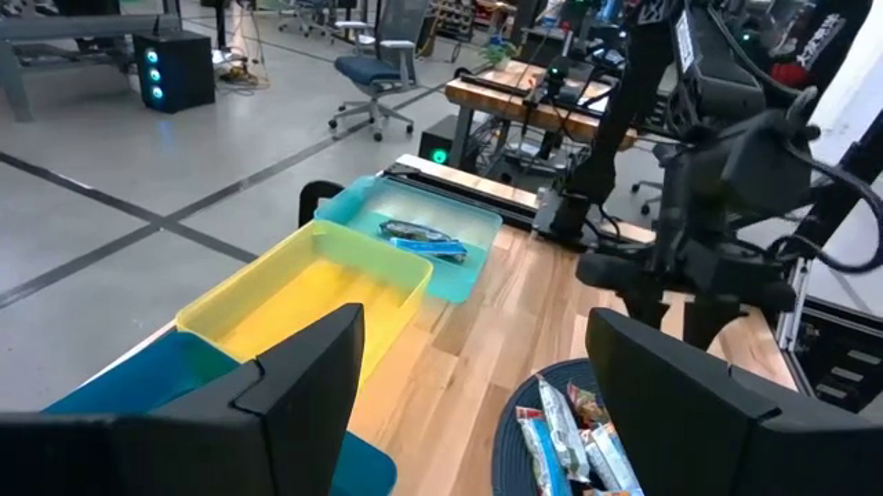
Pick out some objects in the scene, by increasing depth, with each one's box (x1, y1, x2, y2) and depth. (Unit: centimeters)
- blue plastic bin: [44, 332, 239, 413], 42.4 cm
- dark round basket: [491, 358, 600, 496], 43.4 cm
- yellow plastic bin: [177, 220, 432, 384], 64.6 cm
- teal plastic bin: [315, 176, 502, 303], 80.5 cm
- black computer tower: [418, 116, 480, 172], 238.8 cm
- black computer tower: [134, 30, 215, 113], 308.3 cm
- office chair: [328, 0, 429, 142], 334.3 cm

